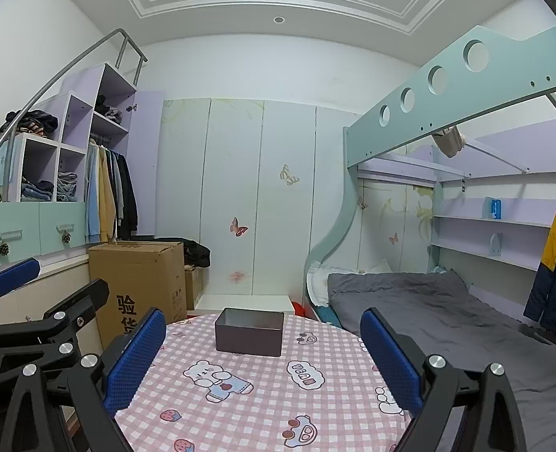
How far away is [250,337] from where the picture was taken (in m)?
0.47

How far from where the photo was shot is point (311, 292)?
1.59 meters

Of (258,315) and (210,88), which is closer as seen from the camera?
(258,315)

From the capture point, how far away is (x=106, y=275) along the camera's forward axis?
37.64 inches

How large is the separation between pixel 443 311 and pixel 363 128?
1.18 metres

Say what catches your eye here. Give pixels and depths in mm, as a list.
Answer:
- pink checked cloth (263, 431): 257 mm
- grey blanket (443, 319): 983 mm

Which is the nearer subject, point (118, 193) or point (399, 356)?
point (399, 356)

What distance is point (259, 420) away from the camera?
0.28 meters

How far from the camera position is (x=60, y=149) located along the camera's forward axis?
0.82 metres

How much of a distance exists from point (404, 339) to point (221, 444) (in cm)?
30.1

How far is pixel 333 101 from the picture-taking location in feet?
5.80

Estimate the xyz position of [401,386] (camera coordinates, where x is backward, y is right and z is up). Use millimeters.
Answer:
(-69, 47, -58)

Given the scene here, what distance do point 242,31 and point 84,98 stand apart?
1.39m

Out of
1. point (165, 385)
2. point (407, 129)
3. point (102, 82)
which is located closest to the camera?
point (165, 385)

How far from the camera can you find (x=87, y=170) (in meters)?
1.05

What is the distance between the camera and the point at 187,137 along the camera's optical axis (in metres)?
1.65

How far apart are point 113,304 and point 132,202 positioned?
76.0cm

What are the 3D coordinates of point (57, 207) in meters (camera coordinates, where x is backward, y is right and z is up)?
(-0.821, -1.032, 0.106)
